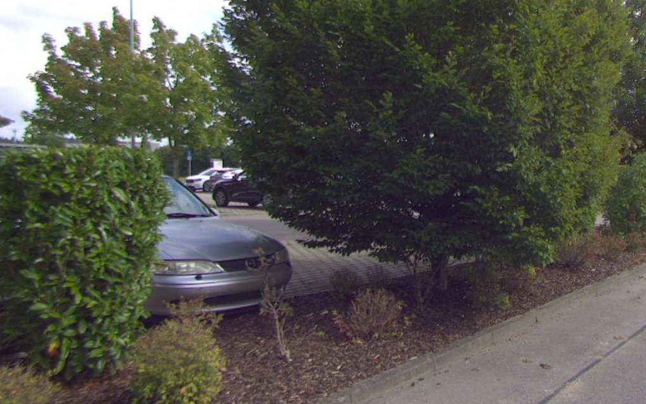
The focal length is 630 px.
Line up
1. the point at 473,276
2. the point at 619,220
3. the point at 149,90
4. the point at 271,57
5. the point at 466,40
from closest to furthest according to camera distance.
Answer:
the point at 466,40 < the point at 271,57 < the point at 473,276 < the point at 619,220 < the point at 149,90

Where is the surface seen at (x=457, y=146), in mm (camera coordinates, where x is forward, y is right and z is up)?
(5226, 1144, 452)

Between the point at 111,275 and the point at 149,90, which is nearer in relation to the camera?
the point at 111,275

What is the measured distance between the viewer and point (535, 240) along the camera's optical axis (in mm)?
5284

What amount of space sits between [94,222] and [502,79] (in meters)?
3.06

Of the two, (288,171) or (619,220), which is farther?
(619,220)

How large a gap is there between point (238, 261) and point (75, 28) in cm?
2357

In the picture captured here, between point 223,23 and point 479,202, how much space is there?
3112mm

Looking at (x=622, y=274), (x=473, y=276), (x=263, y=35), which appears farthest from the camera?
(x=622, y=274)

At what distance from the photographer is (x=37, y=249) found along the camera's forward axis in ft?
13.0

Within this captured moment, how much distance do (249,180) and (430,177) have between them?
2366 millimetres

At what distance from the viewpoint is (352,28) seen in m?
5.01

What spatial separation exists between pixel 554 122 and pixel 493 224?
1.05 metres

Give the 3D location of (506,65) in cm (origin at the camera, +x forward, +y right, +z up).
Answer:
(482, 146, 105)

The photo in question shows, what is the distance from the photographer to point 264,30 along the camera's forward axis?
6.18 meters

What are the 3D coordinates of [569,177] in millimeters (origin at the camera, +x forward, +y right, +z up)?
(5528, 2278, 221)

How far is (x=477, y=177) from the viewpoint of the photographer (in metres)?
5.65

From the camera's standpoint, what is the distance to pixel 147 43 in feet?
72.8

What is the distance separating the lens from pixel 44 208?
393cm

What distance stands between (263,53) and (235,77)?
3.11ft

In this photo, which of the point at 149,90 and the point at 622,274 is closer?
the point at 622,274

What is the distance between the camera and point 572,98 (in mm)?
5594

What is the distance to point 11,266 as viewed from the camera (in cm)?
424
